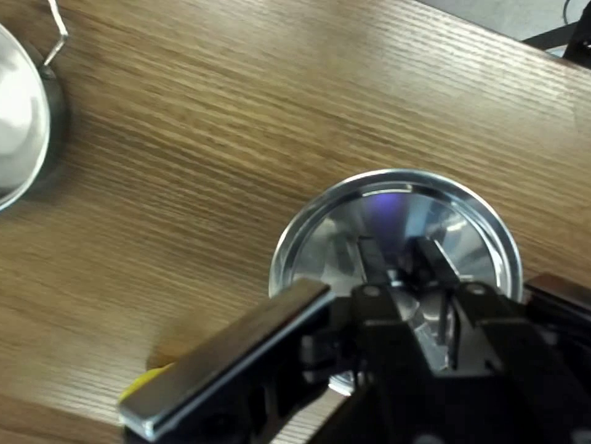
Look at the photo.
Q1. distance camera the surface at <121, 33>
(Unit: centimeters) Answer in JSON.
A1. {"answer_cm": 23.0}

Q2. How much is the distance from the surface at <121, 33> to the surface at <114, 308> (centimeters)? Answer in JSON.
A2. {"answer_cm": 14.6}

Q3. What's the depth of the surface at <436, 212> in this frame (centimeters)? Answer in JSON.
A3. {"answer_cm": 17.5}

Q4. distance from camera to the surface at <172, 354> (centimeters)? Answer in JSON.
A4. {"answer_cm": 26.9}

Q5. How far off is the surface at <124, 360> from whoever took this picture (centimeters)? Answer in JSON.
A5. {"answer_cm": 27.1}

